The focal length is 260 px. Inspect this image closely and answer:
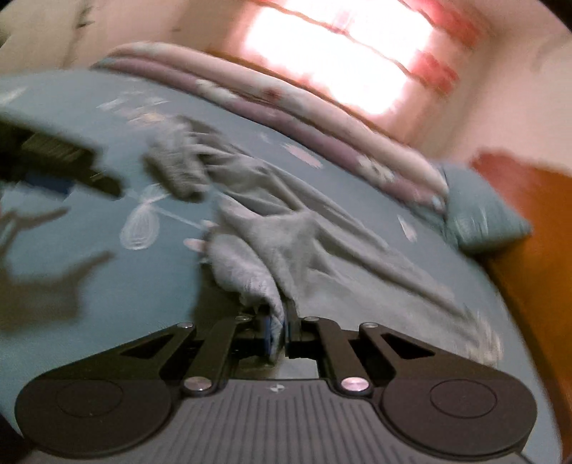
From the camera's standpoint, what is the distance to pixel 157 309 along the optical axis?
195 millimetres

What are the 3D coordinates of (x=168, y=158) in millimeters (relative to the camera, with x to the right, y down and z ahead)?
(-153, -120, 335)

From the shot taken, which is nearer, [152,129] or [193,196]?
[193,196]

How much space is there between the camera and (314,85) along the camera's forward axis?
2.090m

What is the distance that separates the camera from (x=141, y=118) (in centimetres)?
50.3

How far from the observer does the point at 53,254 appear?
17.4cm

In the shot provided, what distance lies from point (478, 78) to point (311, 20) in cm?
170.5

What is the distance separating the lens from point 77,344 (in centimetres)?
13.7

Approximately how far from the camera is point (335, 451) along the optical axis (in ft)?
0.122

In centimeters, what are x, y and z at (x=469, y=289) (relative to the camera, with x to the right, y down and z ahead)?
(54.7, 12.9, 61.1)

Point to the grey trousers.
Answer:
(286, 231)

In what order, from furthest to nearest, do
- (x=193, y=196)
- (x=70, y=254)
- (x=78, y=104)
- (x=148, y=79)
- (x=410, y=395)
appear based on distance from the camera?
(x=148, y=79)
(x=78, y=104)
(x=193, y=196)
(x=70, y=254)
(x=410, y=395)

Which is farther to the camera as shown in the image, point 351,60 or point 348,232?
point 351,60

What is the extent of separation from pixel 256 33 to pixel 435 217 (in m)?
2.251

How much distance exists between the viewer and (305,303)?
0.268 metres

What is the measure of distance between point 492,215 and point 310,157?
2.555 ft

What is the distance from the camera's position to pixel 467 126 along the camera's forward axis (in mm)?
1688

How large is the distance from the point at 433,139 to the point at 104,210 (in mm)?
2658
